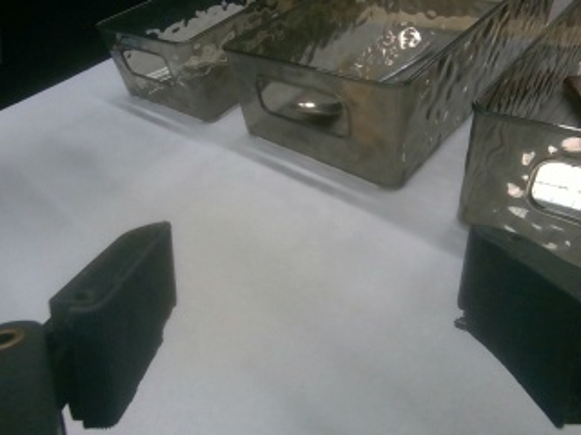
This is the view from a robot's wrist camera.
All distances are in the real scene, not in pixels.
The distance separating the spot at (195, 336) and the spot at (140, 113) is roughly 28.3 centimetres.
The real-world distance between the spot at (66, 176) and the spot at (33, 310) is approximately 14.5 centimetres.
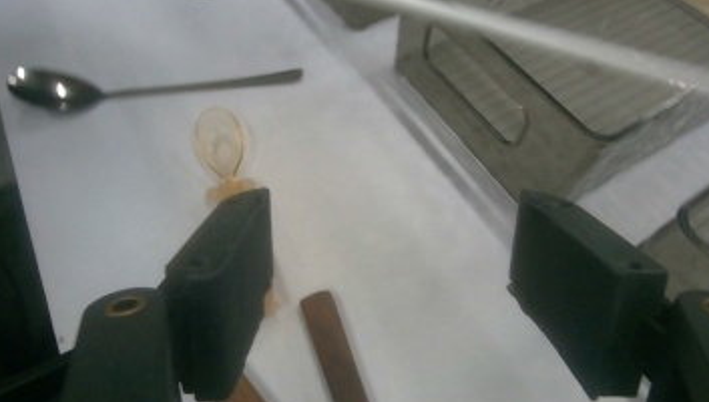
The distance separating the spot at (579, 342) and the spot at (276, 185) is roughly 20.2 centimetres.
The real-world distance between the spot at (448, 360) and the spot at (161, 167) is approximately 19.5 centimetres.
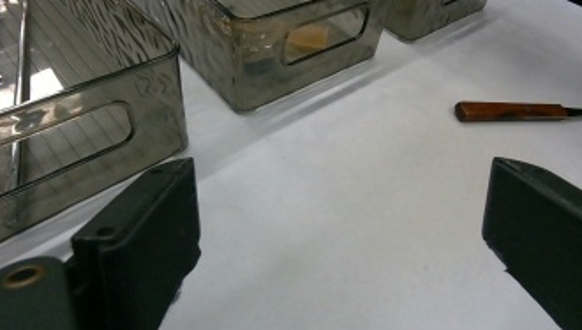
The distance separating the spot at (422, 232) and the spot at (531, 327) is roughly 7.4 centimetres.
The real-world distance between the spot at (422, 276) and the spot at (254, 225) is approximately 9.9 centimetres.
